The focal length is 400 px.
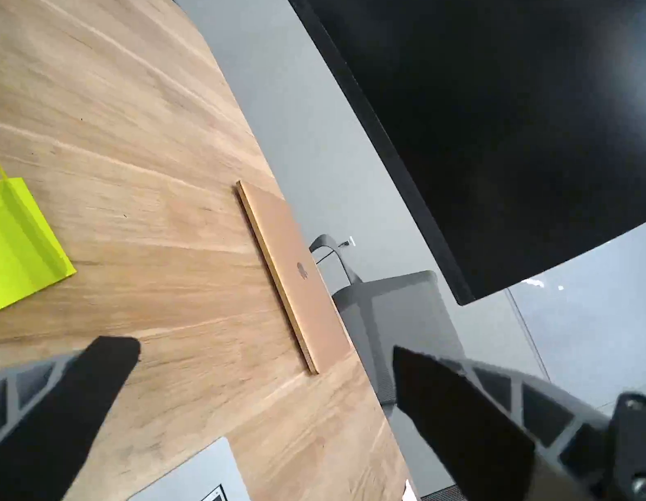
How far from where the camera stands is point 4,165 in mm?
229

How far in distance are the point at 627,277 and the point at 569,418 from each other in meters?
2.694

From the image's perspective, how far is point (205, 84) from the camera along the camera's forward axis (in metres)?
0.690

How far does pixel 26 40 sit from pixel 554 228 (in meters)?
0.473

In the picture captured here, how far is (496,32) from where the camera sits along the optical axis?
0.961 ft

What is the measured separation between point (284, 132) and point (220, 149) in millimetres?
2208

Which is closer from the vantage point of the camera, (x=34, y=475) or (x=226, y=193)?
(x=34, y=475)

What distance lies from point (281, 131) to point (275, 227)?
2236 millimetres

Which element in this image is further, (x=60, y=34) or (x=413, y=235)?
(x=413, y=235)

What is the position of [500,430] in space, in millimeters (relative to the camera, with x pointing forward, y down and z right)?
(75, 34, 34)

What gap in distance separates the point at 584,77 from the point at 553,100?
29mm

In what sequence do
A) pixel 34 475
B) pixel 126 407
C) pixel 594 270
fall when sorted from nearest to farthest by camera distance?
pixel 34 475 < pixel 126 407 < pixel 594 270

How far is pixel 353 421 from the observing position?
2.017ft

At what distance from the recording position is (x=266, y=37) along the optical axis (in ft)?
8.555

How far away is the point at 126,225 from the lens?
0.325 meters

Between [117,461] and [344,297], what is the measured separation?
1255 millimetres

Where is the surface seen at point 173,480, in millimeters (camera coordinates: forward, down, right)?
(253, 160, -100)

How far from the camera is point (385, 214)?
100.55 inches

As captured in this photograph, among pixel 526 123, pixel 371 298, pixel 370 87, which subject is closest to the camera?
pixel 526 123

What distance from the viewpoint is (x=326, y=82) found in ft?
8.587

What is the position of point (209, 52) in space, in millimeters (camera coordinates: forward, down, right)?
(815, -434, -240)

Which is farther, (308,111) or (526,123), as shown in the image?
(308,111)

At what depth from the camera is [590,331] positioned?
7.091ft
